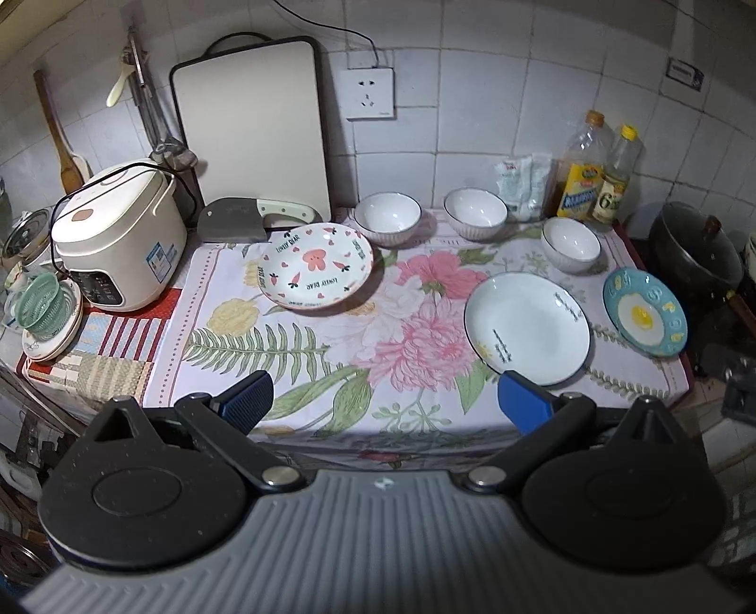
Q1. Would taping a card over the right half of the image leave the cleaver mostly uncovered?
A1. yes

Q2. If this photo were placed immediately to the right of another photo, would the large white plate located at x=523, y=322 be closer to the join than to this photo's outer edge?
A2. no

Q3. Does dragging the cleaver leftward take it away from the middle of the image?
A3. yes

